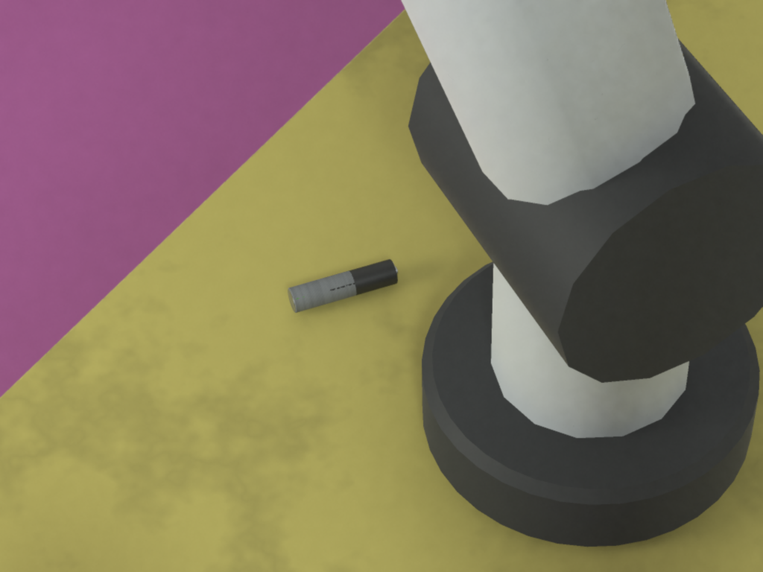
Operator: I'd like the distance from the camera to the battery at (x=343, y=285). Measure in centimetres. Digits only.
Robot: 88.1
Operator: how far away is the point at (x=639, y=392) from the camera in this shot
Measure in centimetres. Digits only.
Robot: 78.2
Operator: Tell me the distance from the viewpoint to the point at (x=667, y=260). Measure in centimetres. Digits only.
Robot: 70.2
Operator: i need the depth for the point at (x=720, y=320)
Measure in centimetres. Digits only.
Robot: 74.2
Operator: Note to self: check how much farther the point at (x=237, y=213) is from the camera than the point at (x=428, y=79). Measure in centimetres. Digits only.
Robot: 17.7
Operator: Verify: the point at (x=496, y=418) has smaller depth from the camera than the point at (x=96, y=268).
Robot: yes
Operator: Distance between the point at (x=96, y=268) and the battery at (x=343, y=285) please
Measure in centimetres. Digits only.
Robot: 106.4
